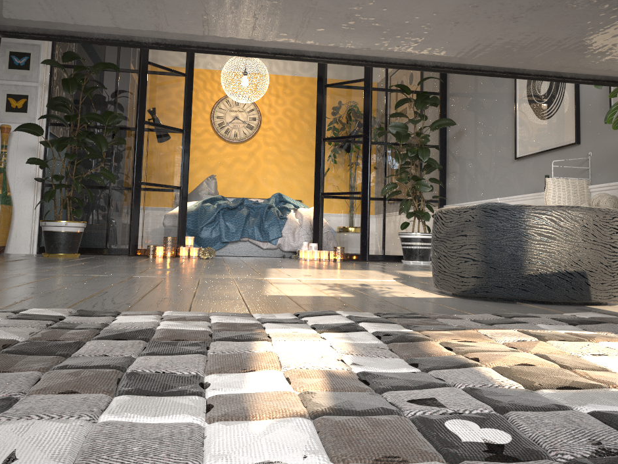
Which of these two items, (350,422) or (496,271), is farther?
(496,271)

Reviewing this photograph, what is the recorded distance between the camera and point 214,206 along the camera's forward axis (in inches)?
247

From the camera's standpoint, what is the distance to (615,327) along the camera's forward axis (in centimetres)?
131

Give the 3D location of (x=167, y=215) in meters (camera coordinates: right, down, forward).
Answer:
(-1.32, -0.16, 5.46)

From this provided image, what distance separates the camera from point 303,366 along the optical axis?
811mm

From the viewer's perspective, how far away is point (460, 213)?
212cm

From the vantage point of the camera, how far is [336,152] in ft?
18.8

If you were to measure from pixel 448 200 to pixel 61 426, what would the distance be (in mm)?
5743

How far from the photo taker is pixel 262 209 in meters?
6.37

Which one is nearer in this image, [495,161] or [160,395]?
[160,395]

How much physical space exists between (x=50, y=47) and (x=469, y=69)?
5.52m

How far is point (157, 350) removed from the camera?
0.91m

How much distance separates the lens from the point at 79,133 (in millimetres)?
5133

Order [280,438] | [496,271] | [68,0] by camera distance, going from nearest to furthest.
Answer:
[280,438], [68,0], [496,271]

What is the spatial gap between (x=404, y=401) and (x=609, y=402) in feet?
0.81

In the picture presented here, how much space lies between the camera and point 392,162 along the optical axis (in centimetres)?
600

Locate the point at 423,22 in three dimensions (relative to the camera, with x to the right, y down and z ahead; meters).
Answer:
(0.14, -0.25, 0.67)

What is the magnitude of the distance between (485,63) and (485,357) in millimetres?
444

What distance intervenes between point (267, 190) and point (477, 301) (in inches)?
259

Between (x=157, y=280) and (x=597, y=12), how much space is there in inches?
89.4

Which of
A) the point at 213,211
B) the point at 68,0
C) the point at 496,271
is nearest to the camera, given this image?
the point at 68,0

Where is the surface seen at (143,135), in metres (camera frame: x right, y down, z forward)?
(-1.49, -0.87, 5.19)

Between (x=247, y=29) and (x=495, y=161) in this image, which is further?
(x=495, y=161)
